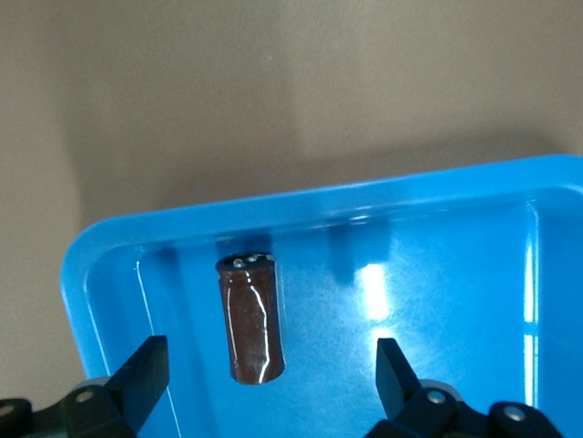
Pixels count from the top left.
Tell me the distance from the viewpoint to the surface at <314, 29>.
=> The depth is 168 mm.
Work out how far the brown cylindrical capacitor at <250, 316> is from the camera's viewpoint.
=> Its depth is about 168 mm.
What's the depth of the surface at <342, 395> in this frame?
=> 206 mm from the camera.
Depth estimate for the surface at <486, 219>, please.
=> Roughly 181 mm.
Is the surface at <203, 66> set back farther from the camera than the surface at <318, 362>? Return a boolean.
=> False
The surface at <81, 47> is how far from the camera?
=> The surface at <81, 47> sits about 174 mm away.
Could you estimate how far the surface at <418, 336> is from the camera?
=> It's roughly 196 mm from the lens.
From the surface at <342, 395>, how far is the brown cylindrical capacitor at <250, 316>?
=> The distance is about 84 mm.
